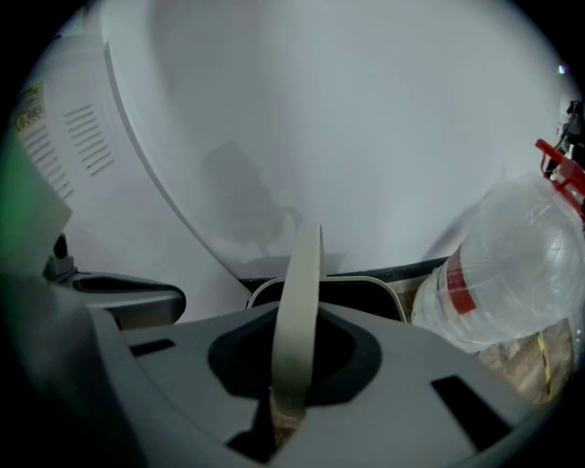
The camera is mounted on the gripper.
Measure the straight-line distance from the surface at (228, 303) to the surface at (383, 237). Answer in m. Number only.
0.471
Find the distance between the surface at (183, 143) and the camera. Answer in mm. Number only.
153
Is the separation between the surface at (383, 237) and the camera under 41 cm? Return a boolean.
true
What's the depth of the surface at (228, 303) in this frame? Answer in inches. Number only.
15.0
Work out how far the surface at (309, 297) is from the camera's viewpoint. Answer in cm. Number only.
8.1
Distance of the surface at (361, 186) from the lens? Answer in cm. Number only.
20.1
